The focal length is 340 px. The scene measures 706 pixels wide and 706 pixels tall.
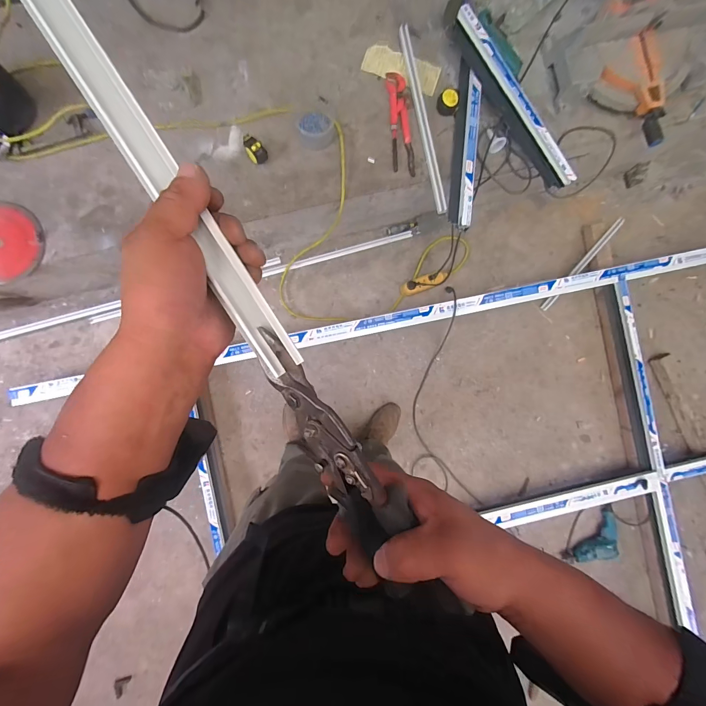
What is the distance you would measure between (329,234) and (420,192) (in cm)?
32.3

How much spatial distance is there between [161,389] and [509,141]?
112.4 cm

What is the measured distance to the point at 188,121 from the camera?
931 millimetres

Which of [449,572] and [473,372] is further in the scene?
[473,372]

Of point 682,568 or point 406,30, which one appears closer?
point 406,30

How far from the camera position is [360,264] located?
123.6 centimetres

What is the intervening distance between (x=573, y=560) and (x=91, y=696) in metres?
1.73

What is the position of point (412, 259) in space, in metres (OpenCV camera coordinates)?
(0.220, -0.346, 1.245)

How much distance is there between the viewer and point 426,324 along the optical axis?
1209 millimetres

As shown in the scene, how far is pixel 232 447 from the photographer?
1.24 meters

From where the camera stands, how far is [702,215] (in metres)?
1.10

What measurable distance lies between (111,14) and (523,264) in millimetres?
1417

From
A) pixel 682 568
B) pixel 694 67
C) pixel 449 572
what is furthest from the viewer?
pixel 682 568

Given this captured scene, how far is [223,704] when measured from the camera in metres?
0.25

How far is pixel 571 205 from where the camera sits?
1.19 meters

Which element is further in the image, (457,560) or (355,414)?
(355,414)

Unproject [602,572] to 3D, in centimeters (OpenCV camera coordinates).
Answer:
(82.6, 72.6, 111.1)

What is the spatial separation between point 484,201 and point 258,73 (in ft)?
2.64

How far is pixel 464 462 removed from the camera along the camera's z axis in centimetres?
125.1

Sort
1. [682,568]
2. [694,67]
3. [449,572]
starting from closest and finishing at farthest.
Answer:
[449,572] < [694,67] < [682,568]

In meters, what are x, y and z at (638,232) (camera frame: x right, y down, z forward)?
(1.002, -0.423, 1.180)

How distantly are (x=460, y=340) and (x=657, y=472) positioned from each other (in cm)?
72.4

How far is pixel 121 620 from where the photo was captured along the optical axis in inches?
47.30
